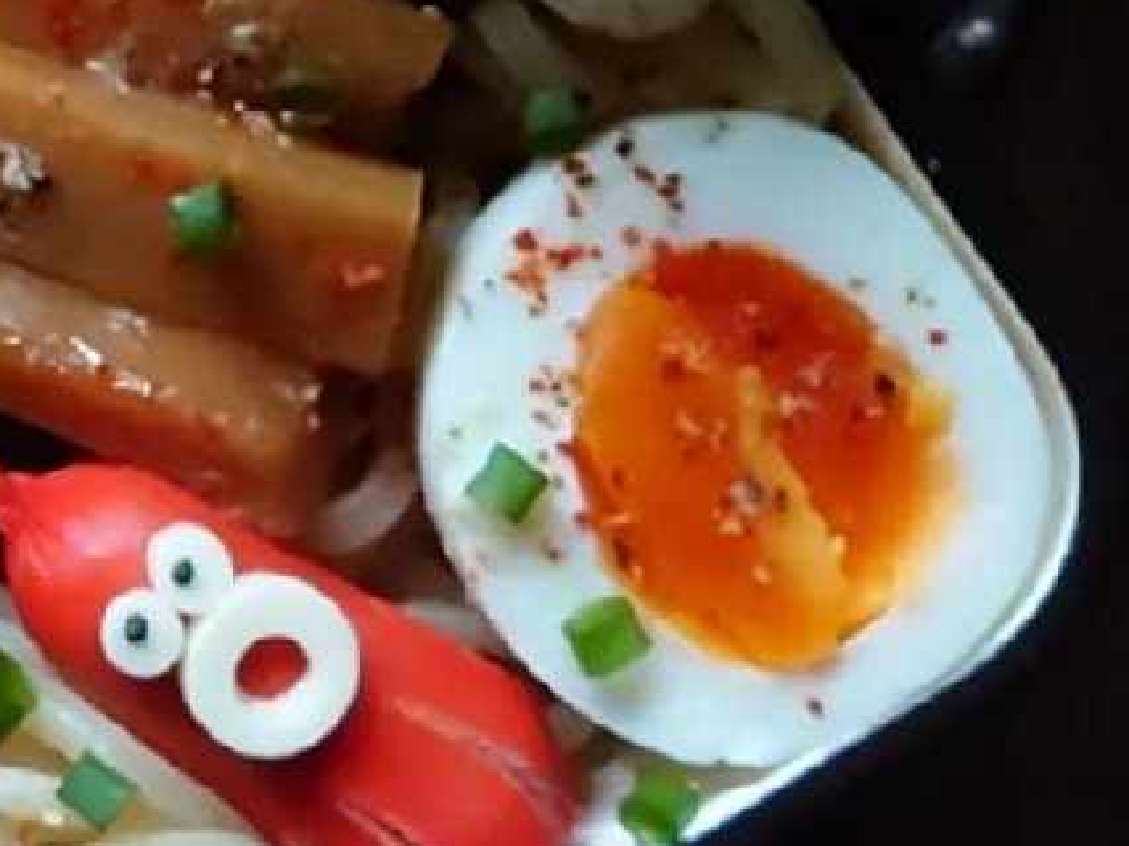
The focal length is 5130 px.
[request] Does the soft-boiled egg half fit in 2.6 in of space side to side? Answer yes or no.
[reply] yes
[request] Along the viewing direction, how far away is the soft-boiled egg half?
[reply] roughly 15 in
